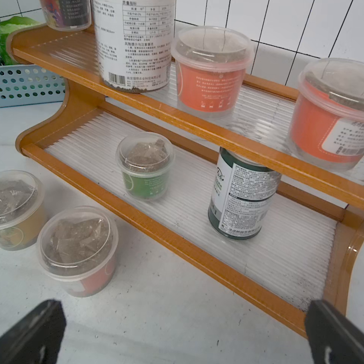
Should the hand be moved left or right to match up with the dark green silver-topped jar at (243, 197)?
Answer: right
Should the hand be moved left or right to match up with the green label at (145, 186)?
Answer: left
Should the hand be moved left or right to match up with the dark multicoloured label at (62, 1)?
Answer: left
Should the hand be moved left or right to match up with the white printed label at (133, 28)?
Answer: left
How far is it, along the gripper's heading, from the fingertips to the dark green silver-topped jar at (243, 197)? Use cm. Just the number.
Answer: 17.4
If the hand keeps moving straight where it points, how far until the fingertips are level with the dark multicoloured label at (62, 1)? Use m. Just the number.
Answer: 0.286
